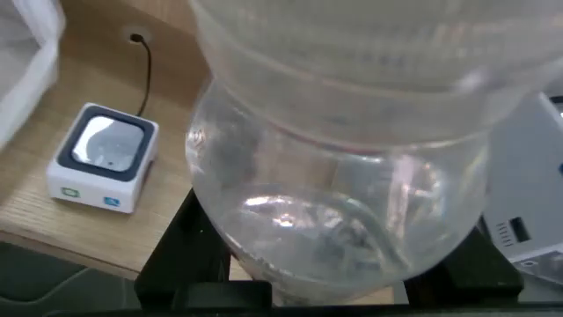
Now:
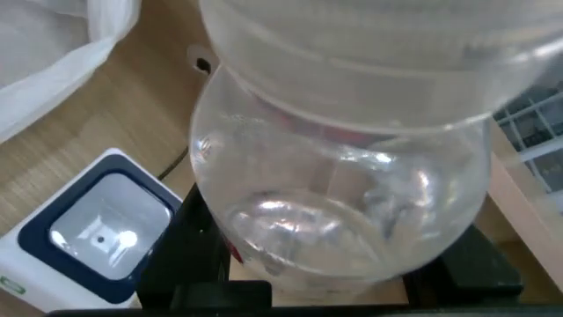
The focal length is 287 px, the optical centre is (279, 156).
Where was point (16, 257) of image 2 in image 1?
[63, 171]
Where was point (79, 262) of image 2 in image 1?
[98, 167]
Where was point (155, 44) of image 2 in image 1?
[94, 35]
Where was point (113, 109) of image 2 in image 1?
[86, 90]
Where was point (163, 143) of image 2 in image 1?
[131, 100]
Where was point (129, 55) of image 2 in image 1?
[79, 51]
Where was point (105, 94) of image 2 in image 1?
[75, 83]
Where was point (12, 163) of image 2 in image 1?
[40, 141]
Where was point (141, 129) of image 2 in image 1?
[111, 97]
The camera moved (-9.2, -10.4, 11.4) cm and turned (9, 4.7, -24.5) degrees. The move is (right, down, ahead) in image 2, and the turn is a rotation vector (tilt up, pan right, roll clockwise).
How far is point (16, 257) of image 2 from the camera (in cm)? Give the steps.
Same point in image 1: (63, 171)
Lens distortion: small
Without the rotation = (63, 171) rotated by (-9, -4.7, 24.5) degrees = (30, 115)
Shift in y = 115 - 257 = -142 px
Pixels from centre = 115 - 156 = -41 px
Depth = (focal length * move down - pixels from centre * move ahead) / shift = (287 * (-10.4) - (-41) * 11.4) / (-142) = (-2984.8 - (-467.4)) / (-142) = -2517.4 / (-142) = 17.7 cm
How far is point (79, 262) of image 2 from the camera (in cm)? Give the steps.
Same point in image 1: (98, 167)
Lens distortion: small
Without the rotation = (98, 167) rotated by (-9, -4.7, 24.5) degrees = (67, 127)
Shift in y = 127 - 262 = -135 px
Pixels from centre = 127 - 156 = -29 px
Depth = (focal length * move down - pixels from centre * move ahead) / shift = (287 * (-10.4) - (-29) * 11.4) / (-135) = (-2984.8 - (-330.6)) / (-135) = -2654.2 / (-135) = 19.7 cm
